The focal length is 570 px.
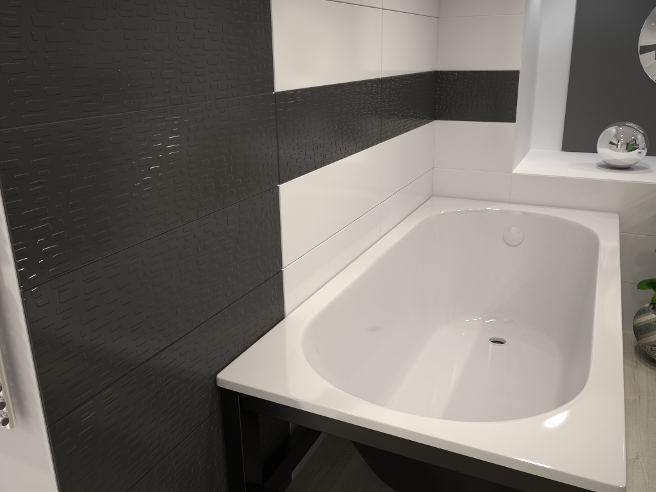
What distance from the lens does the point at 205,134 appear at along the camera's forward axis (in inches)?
55.4

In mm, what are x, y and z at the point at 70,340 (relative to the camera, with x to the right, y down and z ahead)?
(-501, 220, 1105)

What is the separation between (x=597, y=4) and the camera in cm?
349

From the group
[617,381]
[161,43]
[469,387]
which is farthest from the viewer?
[469,387]

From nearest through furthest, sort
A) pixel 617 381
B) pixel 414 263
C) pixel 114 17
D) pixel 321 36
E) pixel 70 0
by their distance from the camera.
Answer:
pixel 70 0 → pixel 114 17 → pixel 617 381 → pixel 321 36 → pixel 414 263

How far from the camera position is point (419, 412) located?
242 cm

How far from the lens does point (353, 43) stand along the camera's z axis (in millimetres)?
2152

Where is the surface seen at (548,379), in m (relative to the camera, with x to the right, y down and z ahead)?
(1.03, 0.71, 2.65)

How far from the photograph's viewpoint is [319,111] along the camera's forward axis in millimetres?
1959

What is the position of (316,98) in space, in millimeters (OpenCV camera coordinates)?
(-38, -438, 1927)

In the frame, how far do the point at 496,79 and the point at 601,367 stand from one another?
195cm

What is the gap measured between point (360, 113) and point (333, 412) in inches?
50.4

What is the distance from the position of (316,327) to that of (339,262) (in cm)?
42

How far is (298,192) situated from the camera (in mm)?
1883

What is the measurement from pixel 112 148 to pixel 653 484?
215cm

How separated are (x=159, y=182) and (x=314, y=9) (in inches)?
35.1

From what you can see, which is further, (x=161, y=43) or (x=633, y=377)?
(x=633, y=377)

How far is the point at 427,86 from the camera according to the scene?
10.1ft

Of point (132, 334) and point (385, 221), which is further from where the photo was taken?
point (385, 221)

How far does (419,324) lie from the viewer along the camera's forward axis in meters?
2.93

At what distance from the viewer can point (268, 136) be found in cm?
168

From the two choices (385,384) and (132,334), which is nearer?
(132,334)

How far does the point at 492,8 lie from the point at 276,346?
7.38ft
